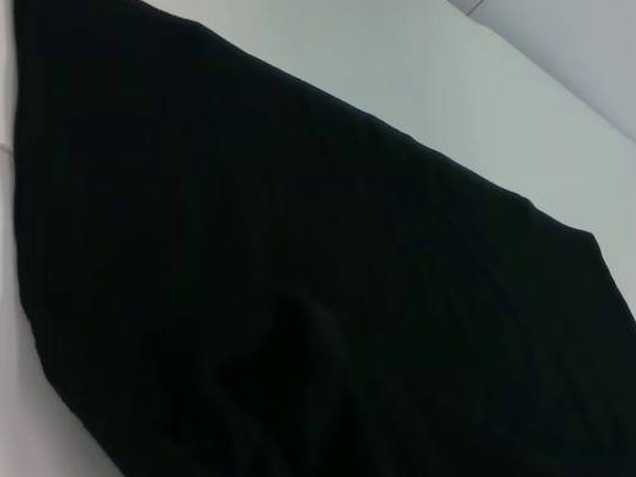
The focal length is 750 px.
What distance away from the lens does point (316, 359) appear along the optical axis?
1.040 ft

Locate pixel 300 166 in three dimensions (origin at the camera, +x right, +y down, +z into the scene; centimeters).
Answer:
(-1.0, -4.0, 41.7)

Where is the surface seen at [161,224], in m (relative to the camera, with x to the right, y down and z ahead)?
(-0.065, -0.006, 0.309)

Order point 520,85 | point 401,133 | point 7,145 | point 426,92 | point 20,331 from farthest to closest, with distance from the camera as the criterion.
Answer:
point 520,85
point 426,92
point 401,133
point 7,145
point 20,331

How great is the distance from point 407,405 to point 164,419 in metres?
0.137

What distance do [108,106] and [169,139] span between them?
0.031 m

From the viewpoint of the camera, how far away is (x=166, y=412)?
251 mm

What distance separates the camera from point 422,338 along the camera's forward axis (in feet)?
1.283

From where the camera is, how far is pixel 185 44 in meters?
0.411

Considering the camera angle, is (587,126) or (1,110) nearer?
(1,110)

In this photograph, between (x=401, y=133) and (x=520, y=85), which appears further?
(x=520, y=85)

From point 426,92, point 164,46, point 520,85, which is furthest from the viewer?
point 520,85

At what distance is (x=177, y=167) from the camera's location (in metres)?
0.340

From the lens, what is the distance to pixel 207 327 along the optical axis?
0.946 feet

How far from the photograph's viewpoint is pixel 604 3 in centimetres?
92.9

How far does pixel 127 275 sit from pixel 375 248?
0.172 meters

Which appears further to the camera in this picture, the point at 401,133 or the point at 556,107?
the point at 556,107

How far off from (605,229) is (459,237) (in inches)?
11.89

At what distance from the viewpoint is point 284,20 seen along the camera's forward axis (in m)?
0.528

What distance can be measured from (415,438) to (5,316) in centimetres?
18.4

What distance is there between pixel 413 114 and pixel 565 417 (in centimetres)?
25.4

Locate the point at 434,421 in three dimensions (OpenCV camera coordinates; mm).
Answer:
(54, 85, 352)

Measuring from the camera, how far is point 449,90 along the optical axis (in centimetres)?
68.0
